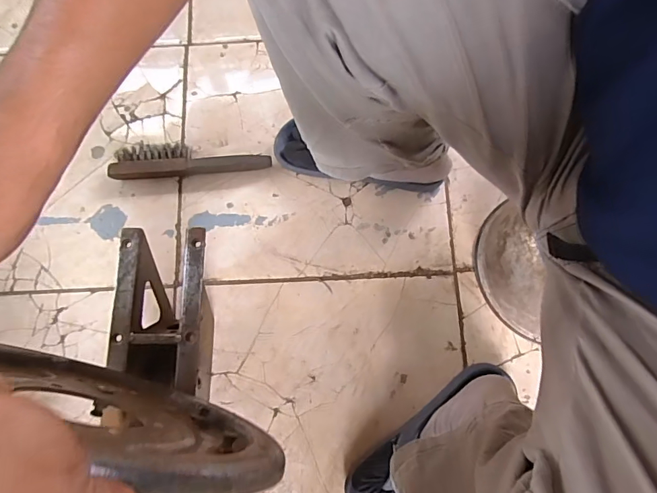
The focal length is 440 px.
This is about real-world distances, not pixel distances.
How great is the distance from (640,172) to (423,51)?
155mm

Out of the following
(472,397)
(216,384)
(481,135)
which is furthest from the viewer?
(216,384)

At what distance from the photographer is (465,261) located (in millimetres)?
648

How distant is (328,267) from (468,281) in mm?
203

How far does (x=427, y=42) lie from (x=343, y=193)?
0.387 metres

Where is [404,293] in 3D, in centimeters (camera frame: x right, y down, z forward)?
(10.9, 6.8, 63.2)

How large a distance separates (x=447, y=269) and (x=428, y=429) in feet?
0.744

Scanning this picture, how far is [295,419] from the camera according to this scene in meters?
0.595

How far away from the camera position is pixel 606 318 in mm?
311

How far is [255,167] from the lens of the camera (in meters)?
0.672

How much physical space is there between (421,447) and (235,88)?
590mm

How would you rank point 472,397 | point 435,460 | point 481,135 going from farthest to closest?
point 472,397
point 435,460
point 481,135

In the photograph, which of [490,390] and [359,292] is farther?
[359,292]

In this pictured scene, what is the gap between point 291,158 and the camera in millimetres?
655

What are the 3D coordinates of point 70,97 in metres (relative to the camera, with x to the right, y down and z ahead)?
(-0.124, -0.072, 0.213)

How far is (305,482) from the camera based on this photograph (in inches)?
22.87

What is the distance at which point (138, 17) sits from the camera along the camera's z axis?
21.5 centimetres

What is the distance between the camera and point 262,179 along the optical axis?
67.5cm

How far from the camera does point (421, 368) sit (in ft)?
1.982

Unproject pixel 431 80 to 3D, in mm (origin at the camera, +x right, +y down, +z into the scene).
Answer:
(73, -118, 314)

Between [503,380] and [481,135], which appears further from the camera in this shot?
[503,380]

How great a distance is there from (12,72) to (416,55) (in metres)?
0.230

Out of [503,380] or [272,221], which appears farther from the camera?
[272,221]
